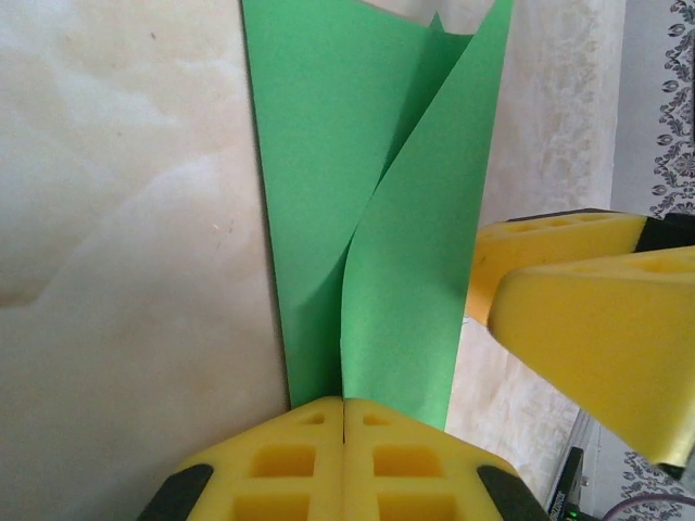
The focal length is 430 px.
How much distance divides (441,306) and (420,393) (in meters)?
0.022

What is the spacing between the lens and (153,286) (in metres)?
0.064

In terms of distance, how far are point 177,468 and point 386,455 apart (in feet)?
0.110

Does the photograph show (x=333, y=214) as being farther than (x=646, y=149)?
No

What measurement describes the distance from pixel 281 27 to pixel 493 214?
0.418 feet

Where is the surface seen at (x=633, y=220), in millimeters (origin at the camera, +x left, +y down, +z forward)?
(-87, -13, 126)

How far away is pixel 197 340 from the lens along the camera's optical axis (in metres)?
0.071

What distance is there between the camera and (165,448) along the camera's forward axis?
0.068 meters

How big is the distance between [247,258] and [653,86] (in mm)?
600

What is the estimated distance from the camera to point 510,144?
0.616 feet

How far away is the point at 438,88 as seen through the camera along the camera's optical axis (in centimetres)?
11.3

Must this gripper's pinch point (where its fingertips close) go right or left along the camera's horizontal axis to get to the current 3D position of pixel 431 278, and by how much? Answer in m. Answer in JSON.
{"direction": "right", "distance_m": 0.021}

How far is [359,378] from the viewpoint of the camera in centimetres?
9.6

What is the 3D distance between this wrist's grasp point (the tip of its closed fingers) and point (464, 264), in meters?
0.049

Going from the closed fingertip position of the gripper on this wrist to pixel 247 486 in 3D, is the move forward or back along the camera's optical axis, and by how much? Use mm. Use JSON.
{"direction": "back", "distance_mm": 35}

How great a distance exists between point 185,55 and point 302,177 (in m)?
0.029

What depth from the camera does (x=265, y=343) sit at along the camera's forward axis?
0.083 meters

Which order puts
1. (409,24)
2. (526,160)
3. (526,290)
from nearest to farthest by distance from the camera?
(526,290) → (409,24) → (526,160)

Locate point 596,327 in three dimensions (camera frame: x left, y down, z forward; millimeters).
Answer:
(-46, 11, 76)

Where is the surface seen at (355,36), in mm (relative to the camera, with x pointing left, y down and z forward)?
(-3, -49, 92)

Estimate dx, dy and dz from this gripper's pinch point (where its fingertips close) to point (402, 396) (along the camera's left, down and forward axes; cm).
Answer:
(-1.4, -0.2, 0.9)

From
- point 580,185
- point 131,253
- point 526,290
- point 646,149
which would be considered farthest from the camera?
point 646,149

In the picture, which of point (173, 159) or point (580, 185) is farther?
point (580, 185)

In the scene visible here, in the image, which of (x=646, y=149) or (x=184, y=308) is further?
(x=646, y=149)

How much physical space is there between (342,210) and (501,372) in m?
0.155

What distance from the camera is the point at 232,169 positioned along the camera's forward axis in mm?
73

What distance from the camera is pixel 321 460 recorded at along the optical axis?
0.066m
